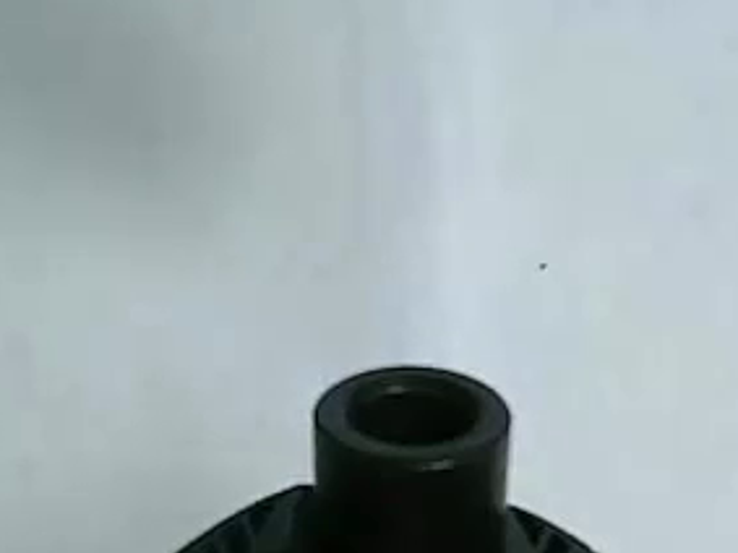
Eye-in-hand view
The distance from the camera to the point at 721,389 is 19.9 centimeters.
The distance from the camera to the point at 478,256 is 19.4 centimeters.
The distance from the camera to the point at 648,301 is 19.5 centimeters.
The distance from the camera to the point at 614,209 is 19.1 centimeters.
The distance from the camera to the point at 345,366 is 20.1 centimeters.
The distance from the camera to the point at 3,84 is 19.0 centimeters.
